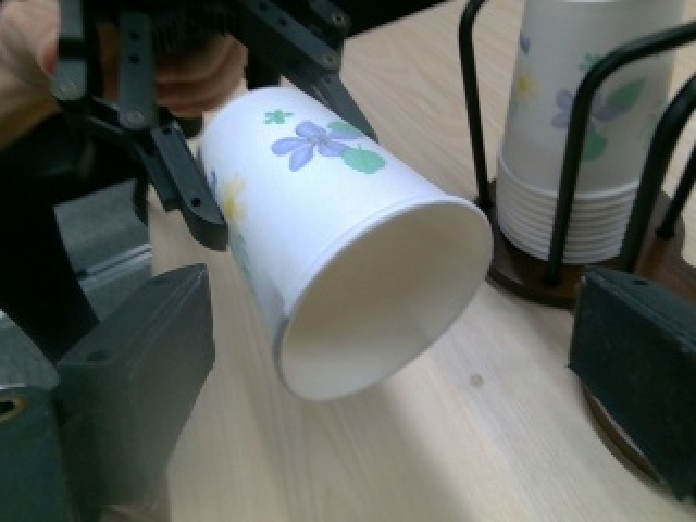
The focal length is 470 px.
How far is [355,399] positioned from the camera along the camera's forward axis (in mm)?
226

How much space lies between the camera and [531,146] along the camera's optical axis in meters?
0.204

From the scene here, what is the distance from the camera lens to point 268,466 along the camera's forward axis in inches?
8.35

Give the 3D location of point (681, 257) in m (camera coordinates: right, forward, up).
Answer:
(0.161, 0.226, 0.002)

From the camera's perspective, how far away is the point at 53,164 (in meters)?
0.326

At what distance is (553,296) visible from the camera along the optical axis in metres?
0.229

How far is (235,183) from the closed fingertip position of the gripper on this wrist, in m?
0.052

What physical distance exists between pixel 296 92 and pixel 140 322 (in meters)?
0.113

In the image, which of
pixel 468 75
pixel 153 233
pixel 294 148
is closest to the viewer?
pixel 294 148

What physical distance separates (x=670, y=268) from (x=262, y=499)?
0.216m

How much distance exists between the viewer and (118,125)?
15.6 centimetres

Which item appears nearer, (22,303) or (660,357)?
(660,357)

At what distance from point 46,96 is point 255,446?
9.33 inches

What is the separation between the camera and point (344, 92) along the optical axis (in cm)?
17.3

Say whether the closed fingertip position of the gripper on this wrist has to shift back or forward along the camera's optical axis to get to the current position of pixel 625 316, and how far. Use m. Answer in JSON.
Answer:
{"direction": "back", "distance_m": 0.032}

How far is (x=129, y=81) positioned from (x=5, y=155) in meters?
0.264

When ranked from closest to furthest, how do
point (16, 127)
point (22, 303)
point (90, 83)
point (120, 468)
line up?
point (120, 468)
point (90, 83)
point (16, 127)
point (22, 303)

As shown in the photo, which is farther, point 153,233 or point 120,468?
point 153,233

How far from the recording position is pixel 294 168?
11.7 centimetres

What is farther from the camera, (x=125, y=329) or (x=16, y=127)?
(x=16, y=127)

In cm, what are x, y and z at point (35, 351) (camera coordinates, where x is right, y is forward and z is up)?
(-79.1, 119.1, -22.9)

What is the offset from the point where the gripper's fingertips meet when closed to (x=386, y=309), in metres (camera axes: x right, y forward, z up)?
(0.003, 0.036, -0.009)

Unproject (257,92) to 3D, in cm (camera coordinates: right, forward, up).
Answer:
(-2.9, 15.0, 5.3)

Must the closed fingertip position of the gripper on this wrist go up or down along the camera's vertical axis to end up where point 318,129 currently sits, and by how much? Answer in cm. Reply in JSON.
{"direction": "up", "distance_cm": 4.2}

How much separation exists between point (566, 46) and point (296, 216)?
129mm

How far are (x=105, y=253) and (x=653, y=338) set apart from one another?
5.085 feet

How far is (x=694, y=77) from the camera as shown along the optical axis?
0.129 m
